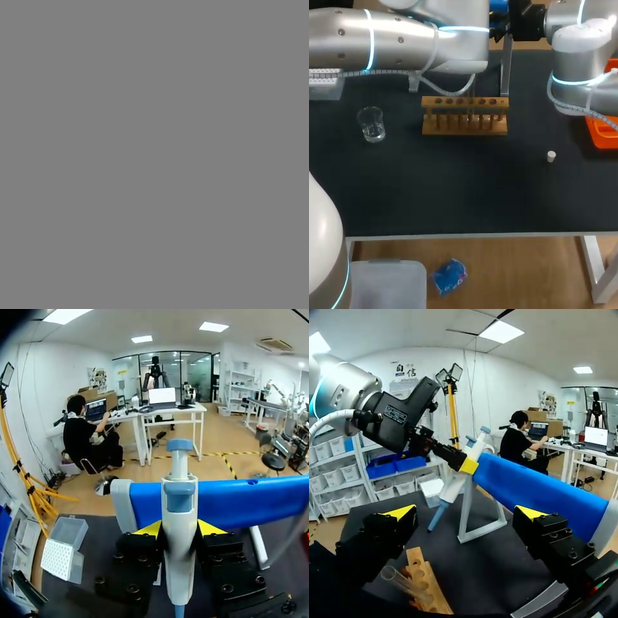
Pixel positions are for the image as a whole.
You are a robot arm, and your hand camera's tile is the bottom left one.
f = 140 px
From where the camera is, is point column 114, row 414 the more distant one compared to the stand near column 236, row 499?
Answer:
yes
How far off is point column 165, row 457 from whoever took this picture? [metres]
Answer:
approximately 2.041 m
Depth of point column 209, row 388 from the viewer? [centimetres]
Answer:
approximately 464.6 cm
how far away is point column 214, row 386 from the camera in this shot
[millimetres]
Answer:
approximately 4470 mm
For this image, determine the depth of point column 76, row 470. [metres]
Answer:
approximately 1.956 m
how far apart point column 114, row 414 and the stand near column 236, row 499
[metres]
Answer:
approximately 1.711 m
